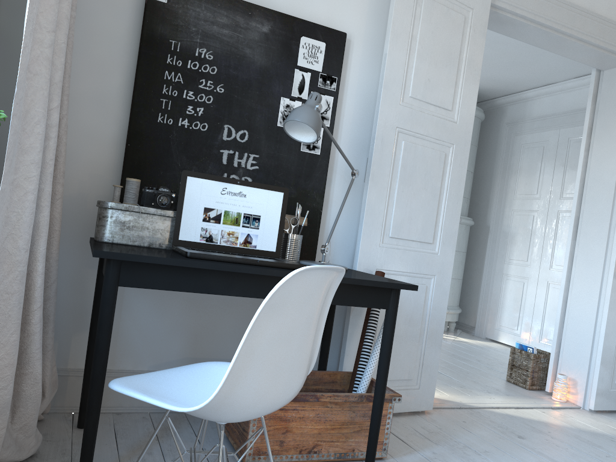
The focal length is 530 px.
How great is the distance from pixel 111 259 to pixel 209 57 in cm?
116

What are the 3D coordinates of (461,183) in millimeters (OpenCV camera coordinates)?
(844, -314, 2941)

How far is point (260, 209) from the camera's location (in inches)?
85.8

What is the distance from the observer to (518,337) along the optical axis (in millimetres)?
5633

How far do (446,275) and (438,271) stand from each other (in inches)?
2.6

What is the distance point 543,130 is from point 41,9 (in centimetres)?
533

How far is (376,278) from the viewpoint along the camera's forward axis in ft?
6.97

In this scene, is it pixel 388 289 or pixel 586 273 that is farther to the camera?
pixel 586 273

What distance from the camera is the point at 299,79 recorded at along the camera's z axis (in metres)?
2.56

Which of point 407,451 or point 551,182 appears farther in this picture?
point 551,182

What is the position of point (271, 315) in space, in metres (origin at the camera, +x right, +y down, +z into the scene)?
(-0.08, 0.17, 1.22)

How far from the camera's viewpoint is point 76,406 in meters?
2.30

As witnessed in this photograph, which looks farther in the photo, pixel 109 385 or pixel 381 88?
pixel 381 88

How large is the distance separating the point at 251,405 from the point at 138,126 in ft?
4.86

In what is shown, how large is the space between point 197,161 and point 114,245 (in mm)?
644

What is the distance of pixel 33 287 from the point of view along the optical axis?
1.58m

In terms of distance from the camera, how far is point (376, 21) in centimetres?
276

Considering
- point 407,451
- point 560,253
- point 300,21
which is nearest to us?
point 407,451

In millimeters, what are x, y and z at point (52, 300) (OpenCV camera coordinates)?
(-932, 218, 1947)

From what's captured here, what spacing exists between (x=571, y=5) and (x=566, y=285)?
72.7 inches

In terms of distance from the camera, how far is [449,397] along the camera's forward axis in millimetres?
3332

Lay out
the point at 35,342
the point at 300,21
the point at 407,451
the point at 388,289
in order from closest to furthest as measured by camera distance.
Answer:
1. the point at 35,342
2. the point at 388,289
3. the point at 407,451
4. the point at 300,21

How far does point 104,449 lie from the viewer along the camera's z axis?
1.97m
